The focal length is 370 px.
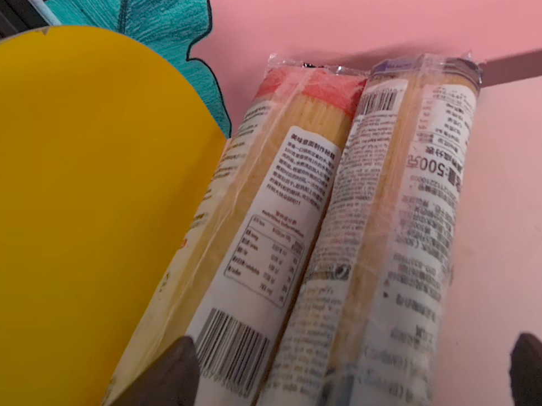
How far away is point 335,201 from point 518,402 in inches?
4.34

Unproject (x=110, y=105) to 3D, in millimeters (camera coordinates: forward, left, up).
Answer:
(210, 80, 49)

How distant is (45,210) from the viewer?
0.586 ft

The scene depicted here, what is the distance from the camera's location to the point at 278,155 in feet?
0.673

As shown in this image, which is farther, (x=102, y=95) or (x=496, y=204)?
(x=102, y=95)

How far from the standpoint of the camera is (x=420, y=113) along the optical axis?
7.31 inches

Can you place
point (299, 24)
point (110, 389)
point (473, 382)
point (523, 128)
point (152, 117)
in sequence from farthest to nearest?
point (299, 24)
point (152, 117)
point (523, 128)
point (110, 389)
point (473, 382)

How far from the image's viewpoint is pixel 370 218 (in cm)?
16.4

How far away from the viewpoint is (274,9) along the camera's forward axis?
311mm

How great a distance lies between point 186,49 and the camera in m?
0.360

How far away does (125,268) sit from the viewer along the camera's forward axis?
20.8cm

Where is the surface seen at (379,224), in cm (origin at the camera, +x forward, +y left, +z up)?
(15.9, -4.7, -0.9)

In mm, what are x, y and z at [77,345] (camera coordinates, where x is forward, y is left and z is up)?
(186, 76, -52)

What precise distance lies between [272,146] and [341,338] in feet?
0.339

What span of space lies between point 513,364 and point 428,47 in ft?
0.919

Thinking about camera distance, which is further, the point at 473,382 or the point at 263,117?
the point at 263,117

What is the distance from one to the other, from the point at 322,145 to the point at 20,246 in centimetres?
13.6

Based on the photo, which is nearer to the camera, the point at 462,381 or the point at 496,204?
the point at 462,381

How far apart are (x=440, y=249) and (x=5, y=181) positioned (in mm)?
170

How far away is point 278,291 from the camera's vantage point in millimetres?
172

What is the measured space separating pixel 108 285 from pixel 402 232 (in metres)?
0.136

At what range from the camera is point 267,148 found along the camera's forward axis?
207mm

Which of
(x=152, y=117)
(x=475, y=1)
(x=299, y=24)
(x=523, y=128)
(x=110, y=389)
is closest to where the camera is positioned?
(x=110, y=389)
